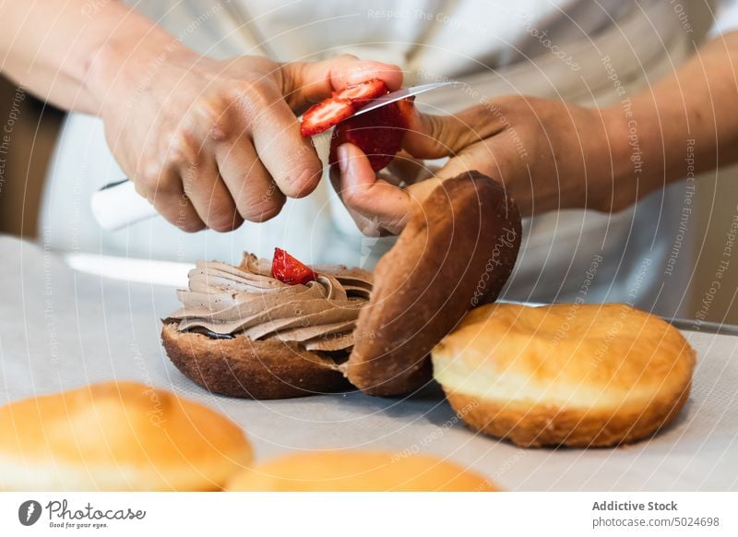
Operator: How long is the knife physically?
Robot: about 17.4 cm
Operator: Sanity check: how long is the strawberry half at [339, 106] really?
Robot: about 3.7 cm
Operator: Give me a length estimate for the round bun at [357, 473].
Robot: about 9.3 cm
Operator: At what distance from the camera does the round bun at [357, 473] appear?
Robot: about 43.0 cm
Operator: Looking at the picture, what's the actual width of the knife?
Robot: about 1.9 cm
